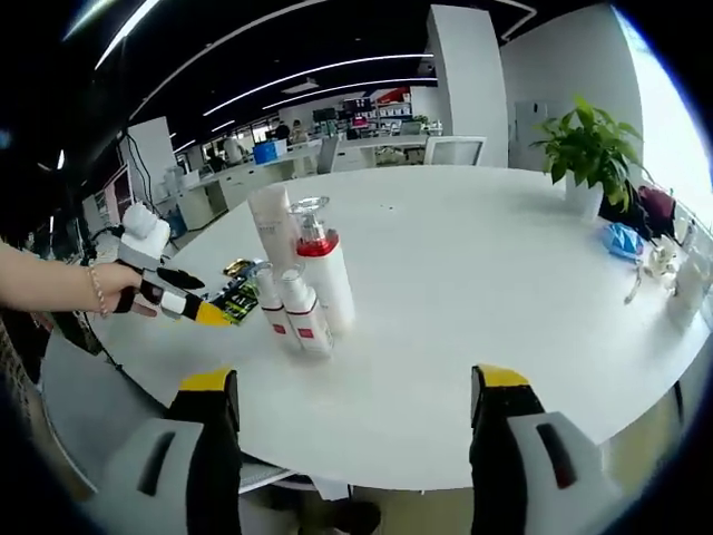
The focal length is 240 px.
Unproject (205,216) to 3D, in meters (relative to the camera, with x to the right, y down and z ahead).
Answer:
(-2.461, -0.840, 3.265)

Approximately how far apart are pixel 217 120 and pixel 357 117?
3312 millimetres

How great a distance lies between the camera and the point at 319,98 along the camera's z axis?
4565 millimetres

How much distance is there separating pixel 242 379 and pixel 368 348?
0.531 ft

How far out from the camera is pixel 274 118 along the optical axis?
15.068 ft

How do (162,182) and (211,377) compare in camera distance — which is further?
(162,182)

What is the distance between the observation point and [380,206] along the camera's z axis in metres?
0.63

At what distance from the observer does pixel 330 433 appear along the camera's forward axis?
0.18 m

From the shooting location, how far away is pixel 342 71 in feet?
12.96

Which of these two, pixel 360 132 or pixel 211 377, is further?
pixel 360 132

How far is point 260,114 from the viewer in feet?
14.52

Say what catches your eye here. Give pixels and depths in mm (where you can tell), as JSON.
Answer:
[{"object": "potted plant", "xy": [591, 151]}, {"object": "pump bottle", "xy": [320, 268], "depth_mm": 229}, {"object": "tube", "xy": [271, 222], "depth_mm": 235}]

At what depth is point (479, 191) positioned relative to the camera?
2.123ft

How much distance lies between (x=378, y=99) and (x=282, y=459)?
612.0 centimetres

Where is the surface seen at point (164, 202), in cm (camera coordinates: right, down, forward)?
(-331.6, -113.9, 298.7)

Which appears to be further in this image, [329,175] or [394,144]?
[394,144]

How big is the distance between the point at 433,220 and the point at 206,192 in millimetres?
3973

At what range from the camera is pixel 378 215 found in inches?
22.62
